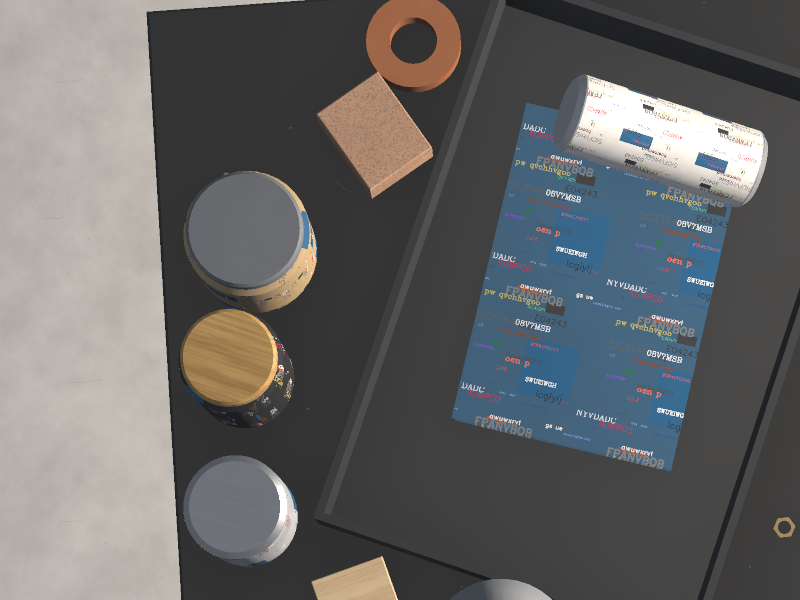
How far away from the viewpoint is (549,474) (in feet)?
7.105

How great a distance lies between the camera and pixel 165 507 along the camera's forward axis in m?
3.078

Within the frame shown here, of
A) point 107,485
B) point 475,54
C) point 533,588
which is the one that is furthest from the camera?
point 107,485

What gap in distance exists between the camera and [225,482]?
6.731 ft

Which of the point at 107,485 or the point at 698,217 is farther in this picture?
the point at 107,485

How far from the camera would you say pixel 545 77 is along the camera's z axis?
7.213 ft

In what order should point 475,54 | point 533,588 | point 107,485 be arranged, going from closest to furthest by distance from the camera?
point 533,588, point 475,54, point 107,485

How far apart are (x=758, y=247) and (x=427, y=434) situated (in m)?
0.256

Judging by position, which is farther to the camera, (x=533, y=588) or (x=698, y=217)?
(x=698, y=217)

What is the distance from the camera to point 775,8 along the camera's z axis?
7.227ft

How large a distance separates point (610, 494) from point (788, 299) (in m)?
0.178

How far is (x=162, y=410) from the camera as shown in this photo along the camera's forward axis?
10.136ft

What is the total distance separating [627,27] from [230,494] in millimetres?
410

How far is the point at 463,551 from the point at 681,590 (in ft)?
0.483

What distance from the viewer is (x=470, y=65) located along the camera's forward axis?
212.8cm

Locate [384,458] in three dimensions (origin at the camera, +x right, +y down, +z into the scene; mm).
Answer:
(-10, 106, 2170)

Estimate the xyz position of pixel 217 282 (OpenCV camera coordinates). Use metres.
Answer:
(-0.117, -0.011, 2.083)

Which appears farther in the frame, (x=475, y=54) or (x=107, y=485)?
(x=107, y=485)

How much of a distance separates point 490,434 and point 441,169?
0.186m

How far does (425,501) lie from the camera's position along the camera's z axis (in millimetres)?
2166

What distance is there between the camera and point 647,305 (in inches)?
85.18

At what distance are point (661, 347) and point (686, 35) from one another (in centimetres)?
20.9

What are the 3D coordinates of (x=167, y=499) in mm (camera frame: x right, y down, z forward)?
(-221, 190, 3079)
